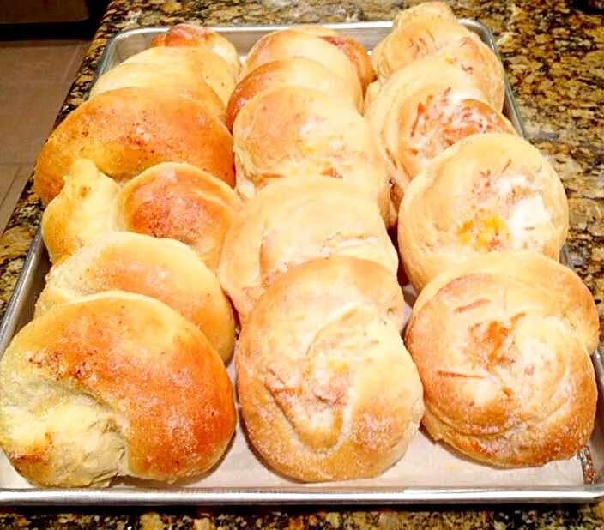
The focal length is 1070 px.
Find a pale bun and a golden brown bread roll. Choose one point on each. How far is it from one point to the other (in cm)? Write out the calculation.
Pale bun: pixel (299, 234), depth ~ 60.6 cm
Golden brown bread roll: pixel (328, 371), depth ~ 55.3 cm
Difference in the image plane ~ 7.4 cm
Depth difference = 60.6 - 55.3 = 5.3 cm
Straight-line distance = sqrt(difference in the image plane**2 + depth difference**2) = sqrt(7.4**2 + 5.3**2) = 9.1 cm
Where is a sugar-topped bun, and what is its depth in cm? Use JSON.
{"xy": [506, 358], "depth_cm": 55.2}
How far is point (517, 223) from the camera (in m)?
0.62
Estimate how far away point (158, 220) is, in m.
0.64
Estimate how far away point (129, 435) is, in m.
0.56
